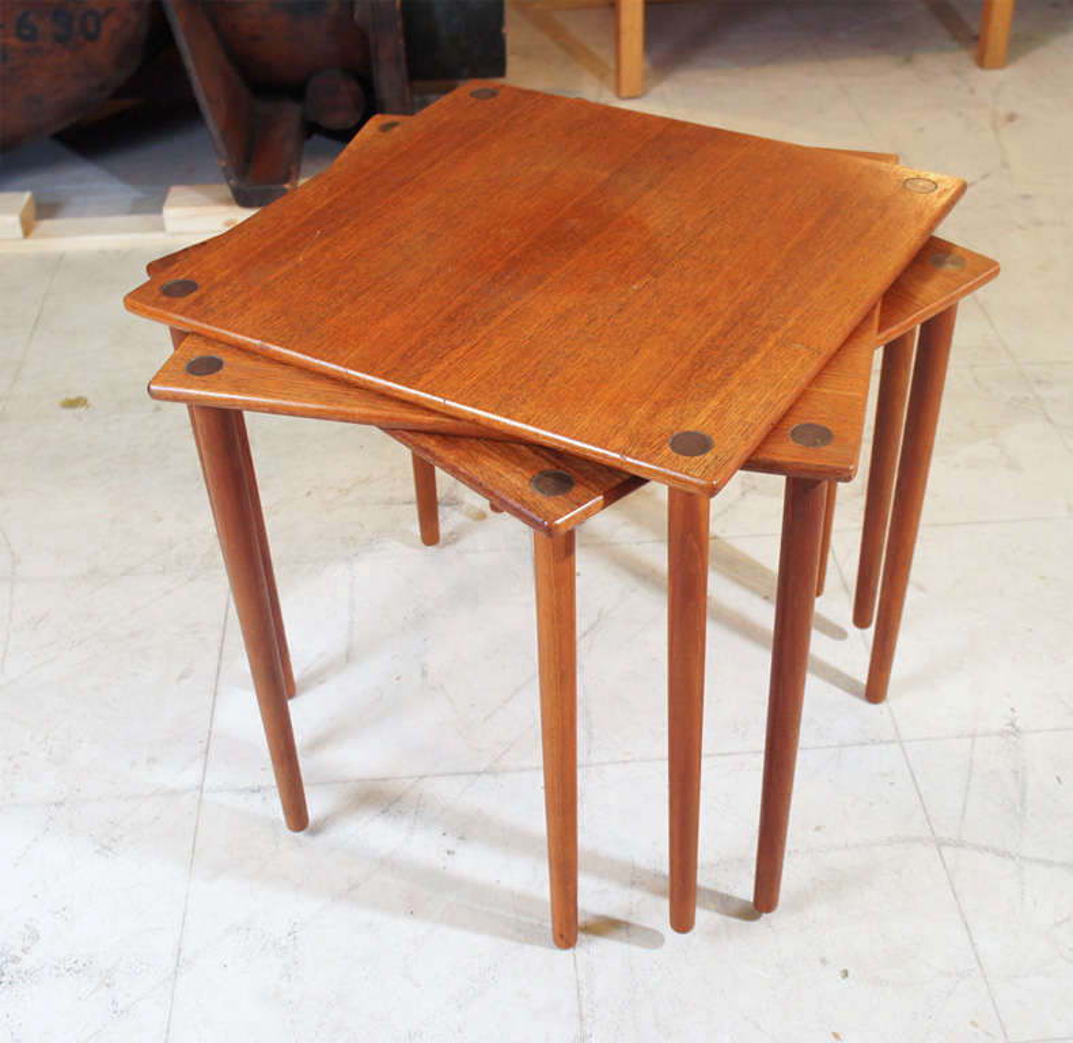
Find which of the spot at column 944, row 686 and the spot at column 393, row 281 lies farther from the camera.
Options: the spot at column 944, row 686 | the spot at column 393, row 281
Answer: the spot at column 944, row 686
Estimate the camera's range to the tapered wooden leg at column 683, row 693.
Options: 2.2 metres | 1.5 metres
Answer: 1.5 metres
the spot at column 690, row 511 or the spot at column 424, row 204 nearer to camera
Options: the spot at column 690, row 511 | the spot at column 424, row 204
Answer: the spot at column 690, row 511
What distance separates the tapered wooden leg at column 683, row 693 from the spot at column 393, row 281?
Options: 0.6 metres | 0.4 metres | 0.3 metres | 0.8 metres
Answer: 0.4 metres
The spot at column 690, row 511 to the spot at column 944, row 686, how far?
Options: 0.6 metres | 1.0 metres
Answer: 0.6 metres
